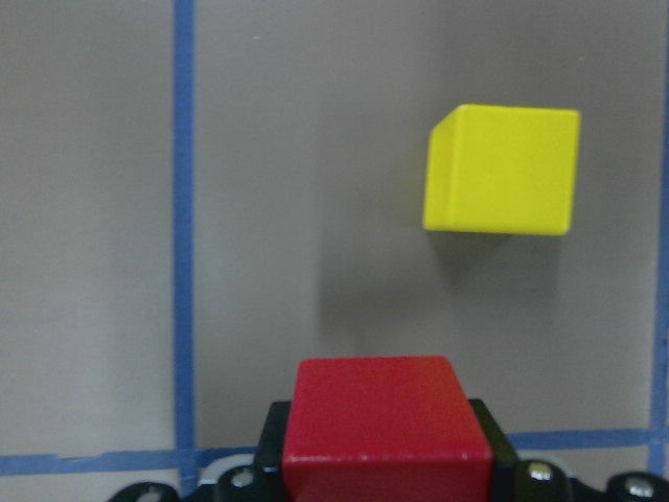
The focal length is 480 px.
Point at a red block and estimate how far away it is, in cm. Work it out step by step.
Position in the image: (384, 429)
Opposite edges: (287, 429), (480, 429)
Span in the image = 480 − 287 = 193 px
Real span ≈ 4.6 cm
Depth = focal length × real span ÷ span in the image = 480 × 4.6 ÷ 193 = 11.4 cm
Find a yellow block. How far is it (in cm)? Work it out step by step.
Position in the image: (500, 161)
Opposite edges: (428, 165), (575, 174)
Span in the image = √((575 − 428)² + (174 − 165)²) = 147 px
Real span ≈ 6.2 cm
Depth = focal length × real span ÷ span in the image = 480 × 6.2 ÷ 147 = 20.2 cm
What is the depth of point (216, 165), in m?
0.23
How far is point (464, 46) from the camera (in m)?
0.24
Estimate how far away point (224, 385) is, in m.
0.24
